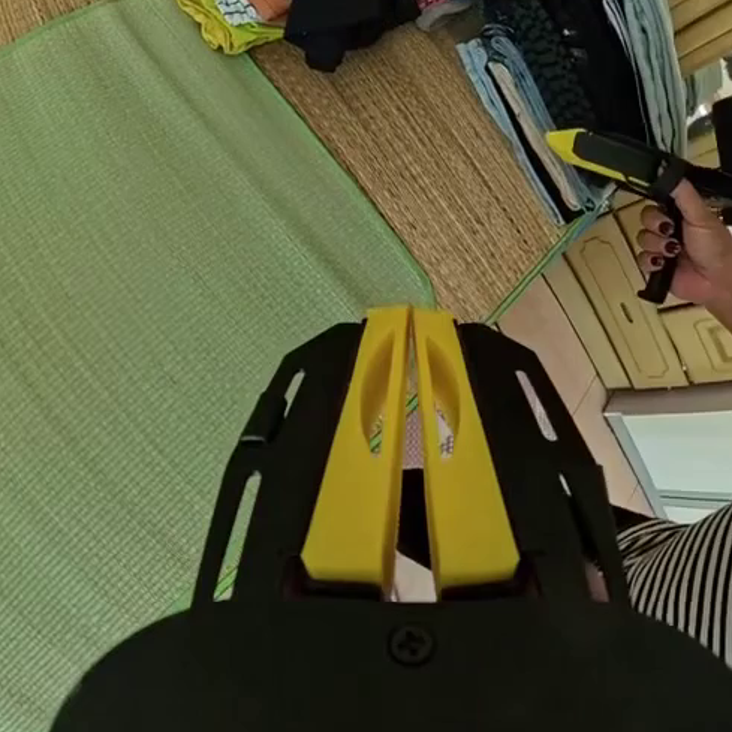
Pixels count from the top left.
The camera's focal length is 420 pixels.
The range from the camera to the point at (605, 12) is 463 millimetres.
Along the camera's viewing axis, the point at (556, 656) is 46 millimetres out.
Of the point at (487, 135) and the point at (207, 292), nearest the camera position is the point at (207, 292).
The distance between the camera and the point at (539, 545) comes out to 65 millimetres.
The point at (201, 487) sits 437 millimetres from the camera.
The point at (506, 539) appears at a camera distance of 67 millimetres.
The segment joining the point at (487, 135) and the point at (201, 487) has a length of 718 millimetres.
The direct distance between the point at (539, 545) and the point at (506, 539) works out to 6 millimetres.
